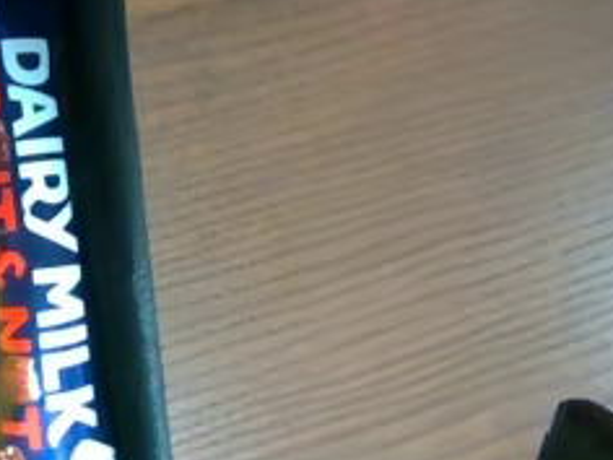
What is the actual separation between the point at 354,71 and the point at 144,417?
5.34 inches

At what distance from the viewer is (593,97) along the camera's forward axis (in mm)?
299

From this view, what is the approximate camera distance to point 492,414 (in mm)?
301

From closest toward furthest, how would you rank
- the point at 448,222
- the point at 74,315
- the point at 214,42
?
the point at 74,315
the point at 214,42
the point at 448,222

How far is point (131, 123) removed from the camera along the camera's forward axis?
0.146 m

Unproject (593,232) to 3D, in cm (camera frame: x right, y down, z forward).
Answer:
(9.4, 0.0, 30.9)

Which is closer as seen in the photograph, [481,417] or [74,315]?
[74,315]

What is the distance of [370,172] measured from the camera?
262 millimetres

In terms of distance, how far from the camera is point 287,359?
25.9 centimetres

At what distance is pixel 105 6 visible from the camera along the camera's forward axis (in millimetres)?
141

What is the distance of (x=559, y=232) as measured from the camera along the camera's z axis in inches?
11.88

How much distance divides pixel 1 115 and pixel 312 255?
0.127 meters

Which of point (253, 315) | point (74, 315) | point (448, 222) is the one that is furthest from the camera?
point (448, 222)

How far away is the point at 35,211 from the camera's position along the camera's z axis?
0.489 feet

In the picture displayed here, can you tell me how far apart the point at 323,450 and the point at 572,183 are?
121mm

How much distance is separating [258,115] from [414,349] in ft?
0.303

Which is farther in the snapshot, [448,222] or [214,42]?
[448,222]

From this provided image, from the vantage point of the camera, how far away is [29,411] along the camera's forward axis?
15.1 cm

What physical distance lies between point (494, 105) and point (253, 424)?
125mm

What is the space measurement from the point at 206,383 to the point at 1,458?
0.100m

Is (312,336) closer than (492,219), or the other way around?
(312,336)

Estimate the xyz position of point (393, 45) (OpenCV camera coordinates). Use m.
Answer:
(0.025, -0.055, 0.259)

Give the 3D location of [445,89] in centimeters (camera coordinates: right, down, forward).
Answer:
(4.2, -4.4, 27.0)
